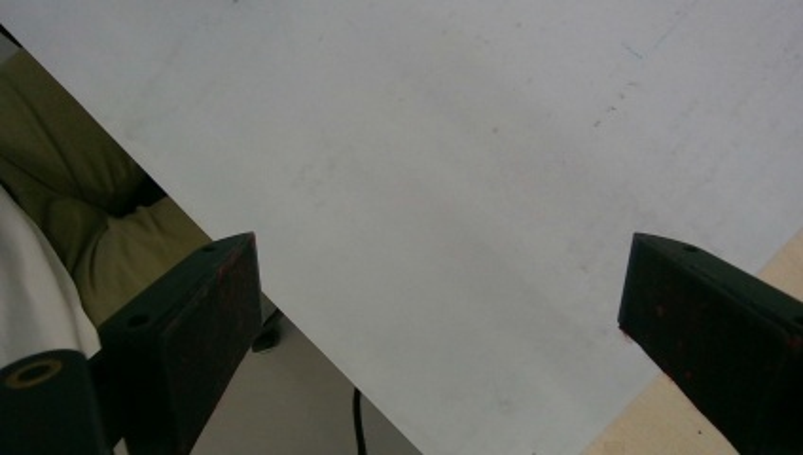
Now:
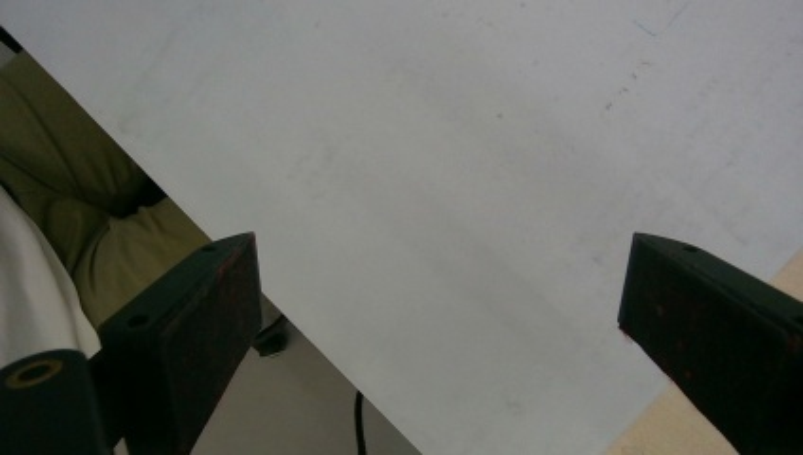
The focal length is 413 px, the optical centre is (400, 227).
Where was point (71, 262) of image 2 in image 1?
[70, 261]
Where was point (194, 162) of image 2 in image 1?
[199, 168]
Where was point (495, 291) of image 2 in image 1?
[488, 296]
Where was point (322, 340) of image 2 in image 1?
[324, 341]
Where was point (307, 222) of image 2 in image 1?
[310, 228]
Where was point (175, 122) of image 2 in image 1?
[180, 129]
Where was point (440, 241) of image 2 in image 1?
[437, 248]
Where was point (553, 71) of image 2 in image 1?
[546, 88]
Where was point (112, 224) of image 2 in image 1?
[111, 223]
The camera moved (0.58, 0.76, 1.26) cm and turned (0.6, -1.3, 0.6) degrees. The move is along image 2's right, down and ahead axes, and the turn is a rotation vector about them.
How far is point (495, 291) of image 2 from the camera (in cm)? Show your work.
In image 1: (488, 296)
Lens distortion: small
Without the rotation = (488, 296) rotated by (-0.6, 1.3, -0.6) degrees = (499, 300)
Parallax in y = 300 − 291 = 9 px, too small to triangulate
Depth by eye ≈ 24.3 cm
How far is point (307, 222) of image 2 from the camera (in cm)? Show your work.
In image 1: (310, 228)
Lens distortion: small
Without the rotation = (310, 228) rotated by (-0.6, 1.3, -0.6) degrees = (320, 233)
Parallax in x = 320 − 307 = 13 px
Pixels from centre = 320 − 400 = -80 px
Depth = (focal length × move right − pixels from centre × move ahead) / parallax = (413 × 0.58 − (-80) × 1.26) / 13 = (239.54 − (-100.8)) / 13 = 340.34 / 13 = 26.2 cm
